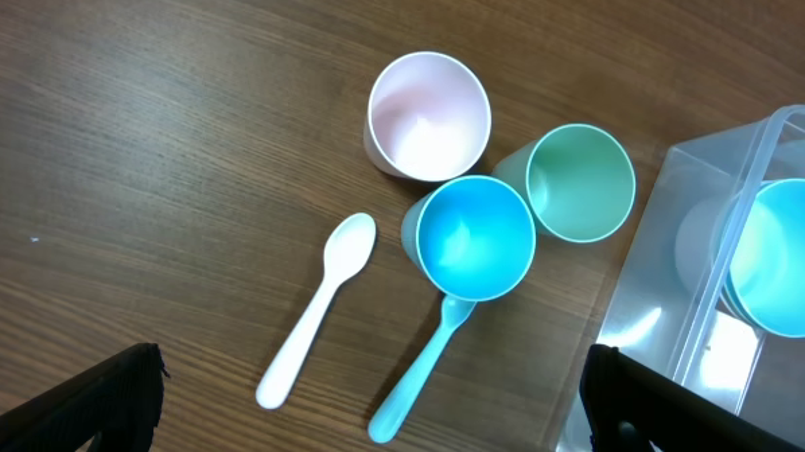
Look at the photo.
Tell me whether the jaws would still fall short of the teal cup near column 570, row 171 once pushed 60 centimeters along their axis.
no
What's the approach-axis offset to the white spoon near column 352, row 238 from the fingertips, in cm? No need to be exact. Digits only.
21
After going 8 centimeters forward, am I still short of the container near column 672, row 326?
yes
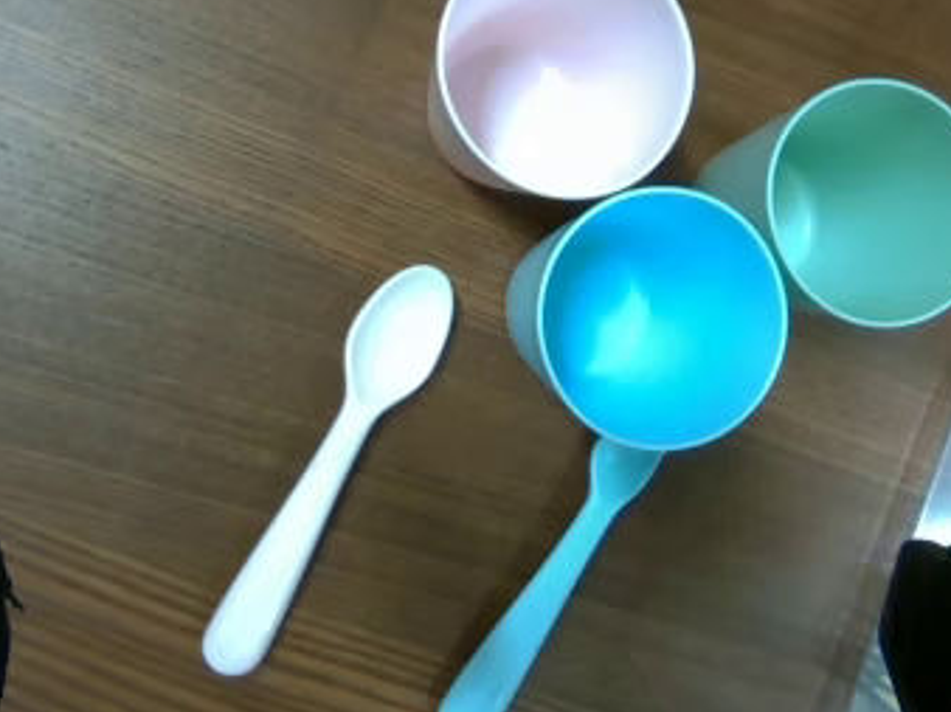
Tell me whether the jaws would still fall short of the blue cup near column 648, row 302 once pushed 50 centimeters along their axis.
no
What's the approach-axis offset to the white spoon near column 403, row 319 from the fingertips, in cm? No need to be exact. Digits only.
21
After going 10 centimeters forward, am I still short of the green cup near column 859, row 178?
yes
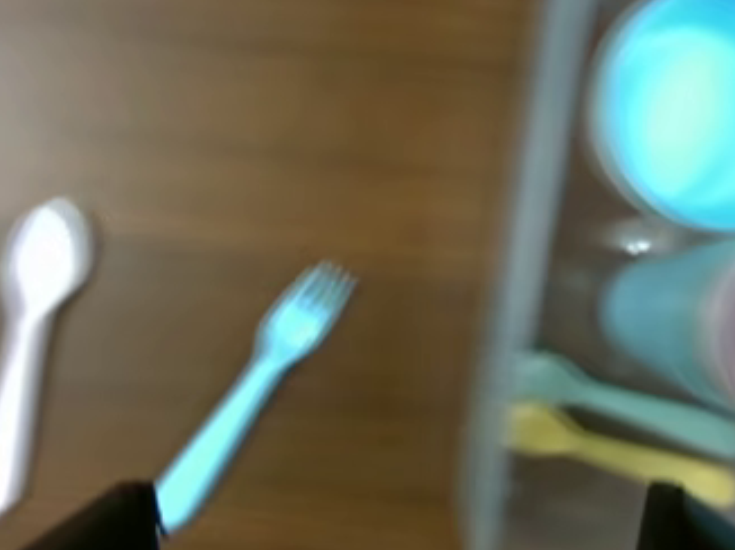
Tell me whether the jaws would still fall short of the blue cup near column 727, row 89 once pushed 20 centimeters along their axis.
yes
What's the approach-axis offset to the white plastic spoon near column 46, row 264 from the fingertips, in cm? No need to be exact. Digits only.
25
